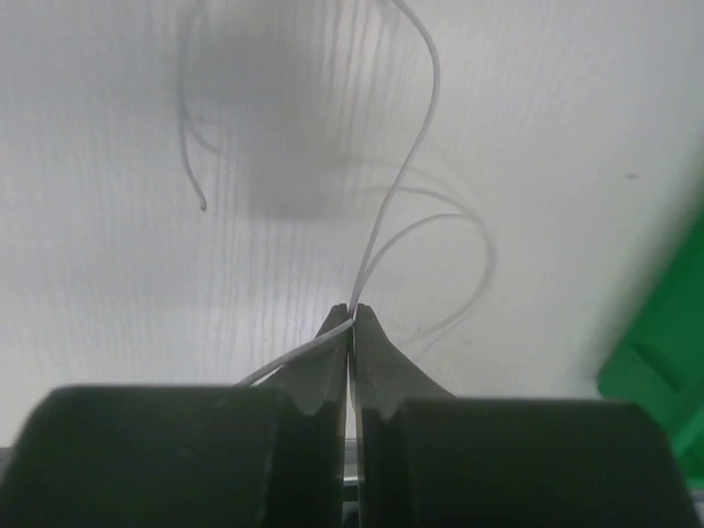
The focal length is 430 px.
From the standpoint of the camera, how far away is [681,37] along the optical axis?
162 mm

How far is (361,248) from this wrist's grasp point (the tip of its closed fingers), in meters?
0.048

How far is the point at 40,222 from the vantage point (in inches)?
6.28

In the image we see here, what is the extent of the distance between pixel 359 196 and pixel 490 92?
63 millimetres

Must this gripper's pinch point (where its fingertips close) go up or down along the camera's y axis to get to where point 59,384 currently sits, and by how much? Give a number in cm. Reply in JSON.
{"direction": "down", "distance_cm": 3.7}

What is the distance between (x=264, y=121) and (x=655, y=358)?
227 mm

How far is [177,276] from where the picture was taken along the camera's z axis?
18.1cm

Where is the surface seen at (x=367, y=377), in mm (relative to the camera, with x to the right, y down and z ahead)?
(3, 22, 86)

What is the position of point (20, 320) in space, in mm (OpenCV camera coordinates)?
(-141, 22, 180)

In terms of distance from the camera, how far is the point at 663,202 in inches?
7.95

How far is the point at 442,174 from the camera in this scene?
6.92 inches

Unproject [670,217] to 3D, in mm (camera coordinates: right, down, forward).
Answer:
(155, -26, 208)

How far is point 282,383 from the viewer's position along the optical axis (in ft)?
0.268

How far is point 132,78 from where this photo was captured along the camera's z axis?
0.458 feet

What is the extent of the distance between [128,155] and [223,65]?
0.155 feet

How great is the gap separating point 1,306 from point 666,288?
0.314m

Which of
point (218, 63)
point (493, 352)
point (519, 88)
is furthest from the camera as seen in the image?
point (493, 352)

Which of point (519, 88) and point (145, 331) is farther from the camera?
point (145, 331)

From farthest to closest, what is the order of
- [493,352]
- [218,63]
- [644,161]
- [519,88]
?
[493,352] → [644,161] → [519,88] → [218,63]

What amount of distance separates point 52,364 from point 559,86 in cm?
24.8

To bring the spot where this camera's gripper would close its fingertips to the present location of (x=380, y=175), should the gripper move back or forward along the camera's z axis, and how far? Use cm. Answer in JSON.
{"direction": "forward", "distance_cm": 2.2}

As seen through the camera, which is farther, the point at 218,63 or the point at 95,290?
the point at 95,290

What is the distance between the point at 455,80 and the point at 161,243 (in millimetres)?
130

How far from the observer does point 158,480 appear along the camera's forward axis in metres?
0.030

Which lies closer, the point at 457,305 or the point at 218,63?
the point at 218,63

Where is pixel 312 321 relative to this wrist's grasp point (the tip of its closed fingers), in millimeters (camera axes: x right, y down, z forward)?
(-18, 7, 56)

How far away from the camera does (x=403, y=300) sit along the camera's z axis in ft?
0.683
